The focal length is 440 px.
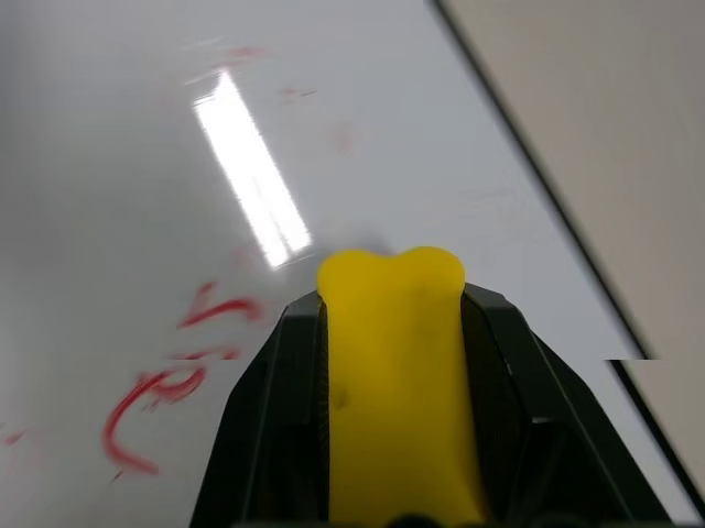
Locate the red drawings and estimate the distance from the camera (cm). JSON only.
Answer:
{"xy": [165, 385], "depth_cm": 11.3}

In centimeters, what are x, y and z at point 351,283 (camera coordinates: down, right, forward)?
(0.4, 0.1, 9.1)

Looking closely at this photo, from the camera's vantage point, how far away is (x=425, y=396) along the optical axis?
0.262 feet

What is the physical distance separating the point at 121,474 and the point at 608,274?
154 mm

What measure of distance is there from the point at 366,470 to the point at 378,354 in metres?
0.020

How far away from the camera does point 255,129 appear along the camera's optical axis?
13.1cm

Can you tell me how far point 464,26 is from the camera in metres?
0.155

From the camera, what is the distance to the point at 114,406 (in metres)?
0.109

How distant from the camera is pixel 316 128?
0.135 metres

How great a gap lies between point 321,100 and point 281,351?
92 mm

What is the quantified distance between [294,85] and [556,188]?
0.305 ft

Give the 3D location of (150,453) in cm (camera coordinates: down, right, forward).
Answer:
(4.8, -4.9, 10.8)

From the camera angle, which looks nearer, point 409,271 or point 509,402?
point 509,402

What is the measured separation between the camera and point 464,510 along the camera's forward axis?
0.072 metres

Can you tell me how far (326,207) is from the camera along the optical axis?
0.130m

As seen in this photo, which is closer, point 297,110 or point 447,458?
point 447,458

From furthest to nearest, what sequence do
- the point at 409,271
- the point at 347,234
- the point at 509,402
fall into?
the point at 347,234
the point at 409,271
the point at 509,402

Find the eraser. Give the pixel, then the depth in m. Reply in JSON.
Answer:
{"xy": [394, 373], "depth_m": 0.082}

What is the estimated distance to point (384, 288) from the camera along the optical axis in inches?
3.56
